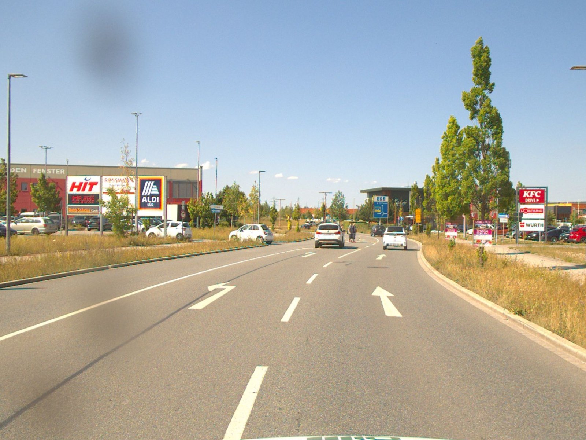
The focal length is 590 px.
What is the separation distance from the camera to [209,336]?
787 centimetres

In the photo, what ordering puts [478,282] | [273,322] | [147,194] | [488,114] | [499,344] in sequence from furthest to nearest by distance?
[147,194], [488,114], [478,282], [273,322], [499,344]

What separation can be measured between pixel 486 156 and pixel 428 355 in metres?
14.0

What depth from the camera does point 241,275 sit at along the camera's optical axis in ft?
55.9

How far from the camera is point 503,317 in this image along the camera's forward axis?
9.92 metres

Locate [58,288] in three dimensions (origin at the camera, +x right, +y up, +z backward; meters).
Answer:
(-5.52, -1.53, -14.23)

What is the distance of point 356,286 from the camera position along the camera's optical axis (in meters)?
14.6

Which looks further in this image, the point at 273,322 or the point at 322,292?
the point at 322,292

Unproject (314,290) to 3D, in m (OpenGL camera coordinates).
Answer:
(0.49, -1.53, -13.46)

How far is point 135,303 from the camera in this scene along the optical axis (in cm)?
1115

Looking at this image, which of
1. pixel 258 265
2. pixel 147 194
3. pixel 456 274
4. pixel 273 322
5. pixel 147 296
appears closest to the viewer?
pixel 273 322

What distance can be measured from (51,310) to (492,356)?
7.51 meters

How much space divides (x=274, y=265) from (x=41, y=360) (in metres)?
14.8

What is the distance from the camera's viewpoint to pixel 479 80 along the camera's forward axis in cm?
1940

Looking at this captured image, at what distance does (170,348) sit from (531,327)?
5.33m

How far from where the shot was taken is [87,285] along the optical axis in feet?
49.3

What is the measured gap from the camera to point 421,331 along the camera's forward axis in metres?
8.61

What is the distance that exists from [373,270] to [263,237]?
27230 millimetres

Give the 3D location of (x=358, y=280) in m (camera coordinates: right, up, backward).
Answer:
(1.77, -1.57, -16.04)

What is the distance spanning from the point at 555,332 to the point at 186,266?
1512cm

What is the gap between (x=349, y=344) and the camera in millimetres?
7588

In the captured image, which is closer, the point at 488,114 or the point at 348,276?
the point at 348,276

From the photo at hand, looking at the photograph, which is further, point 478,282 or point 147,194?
point 147,194
